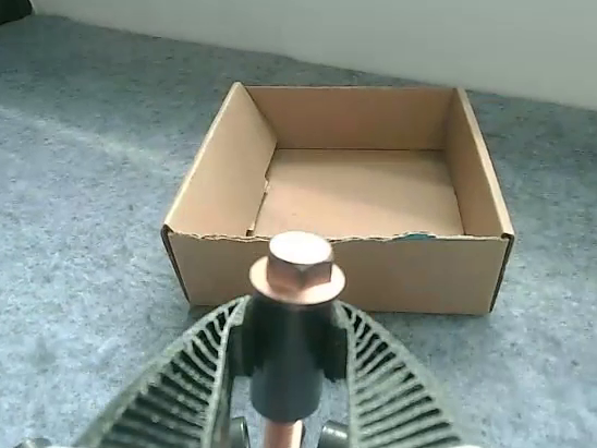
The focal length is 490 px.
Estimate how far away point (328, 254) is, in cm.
10.5
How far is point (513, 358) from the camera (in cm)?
22.2
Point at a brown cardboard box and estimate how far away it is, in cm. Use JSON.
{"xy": [413, 273], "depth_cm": 21.6}
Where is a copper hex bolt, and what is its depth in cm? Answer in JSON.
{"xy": [295, 270], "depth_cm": 10.3}
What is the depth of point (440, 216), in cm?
29.8
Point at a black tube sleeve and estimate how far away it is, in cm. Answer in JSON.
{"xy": [287, 371], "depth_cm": 11.1}
